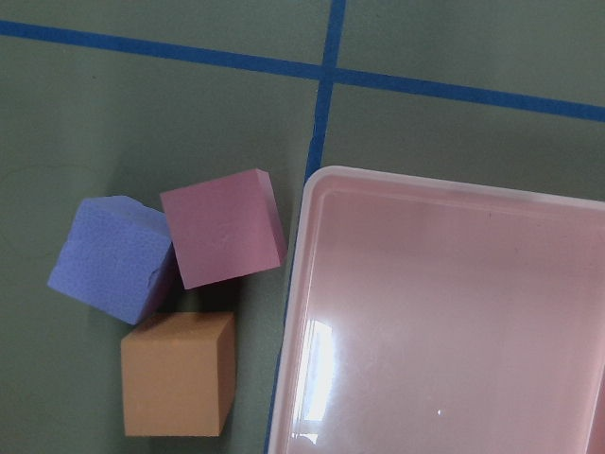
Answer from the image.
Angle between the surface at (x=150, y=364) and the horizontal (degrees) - 3°
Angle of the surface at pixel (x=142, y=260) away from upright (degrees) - 89°
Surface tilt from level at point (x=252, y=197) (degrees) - 2°
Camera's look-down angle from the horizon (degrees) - 84°
